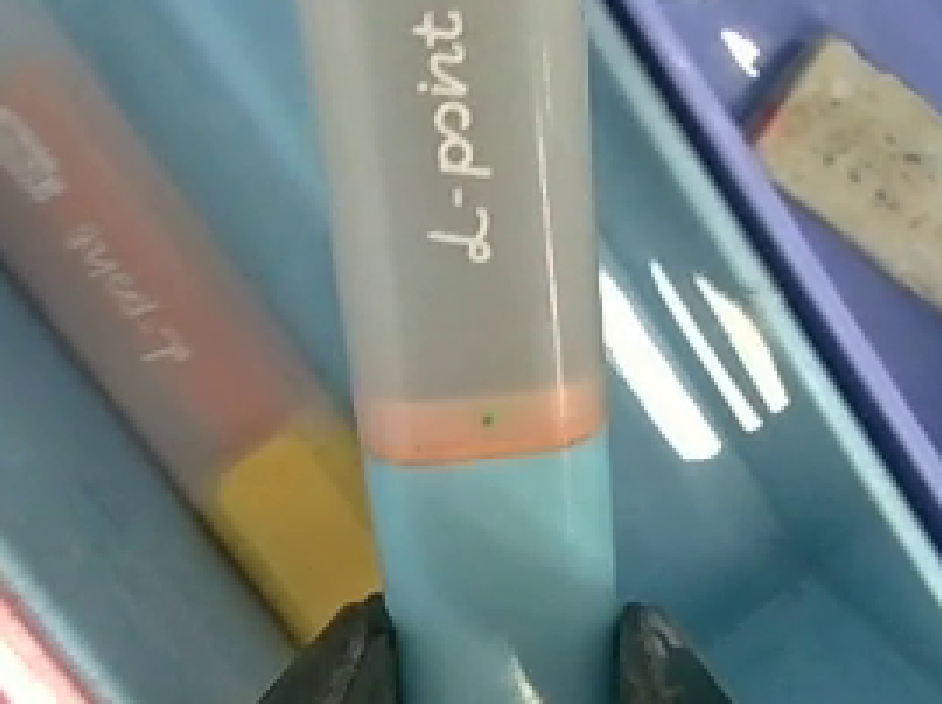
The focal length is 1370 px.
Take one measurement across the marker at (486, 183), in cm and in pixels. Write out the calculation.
Actual size ≈ 2.3 cm
Opposite edges: (333, 199), (591, 173)
Apparent size = √((591 - 333)² + (199 - 173)²) = 259 px
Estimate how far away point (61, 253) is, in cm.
17.2
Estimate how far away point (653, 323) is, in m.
0.193
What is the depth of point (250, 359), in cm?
17.8
